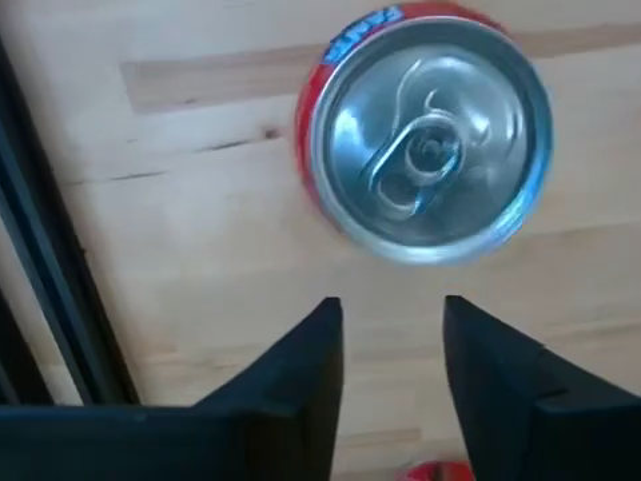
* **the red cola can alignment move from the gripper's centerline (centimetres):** 1 to the right and 5 up
